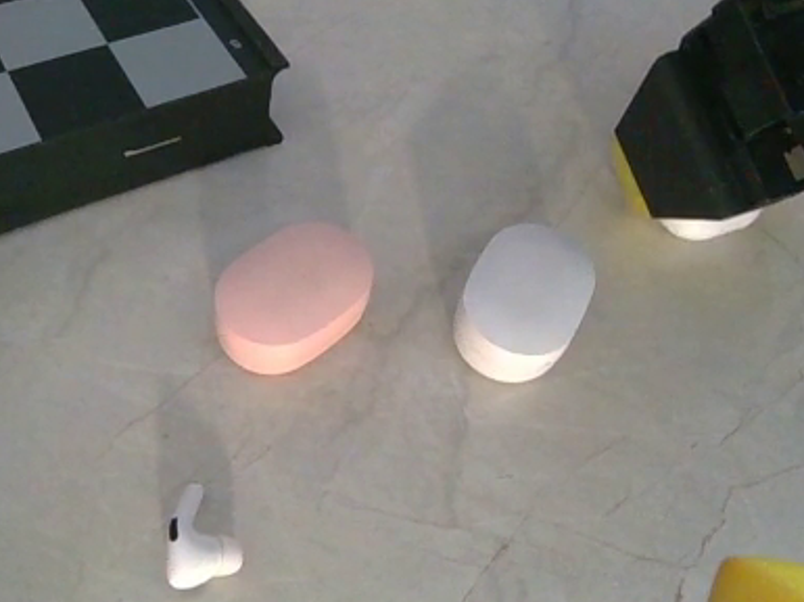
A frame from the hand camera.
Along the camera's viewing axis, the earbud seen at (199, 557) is 23.4 cm out.
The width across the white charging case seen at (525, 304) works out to 3.9 cm.
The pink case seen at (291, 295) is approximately 5.9 cm in width.
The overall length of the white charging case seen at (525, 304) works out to 5.7 cm.
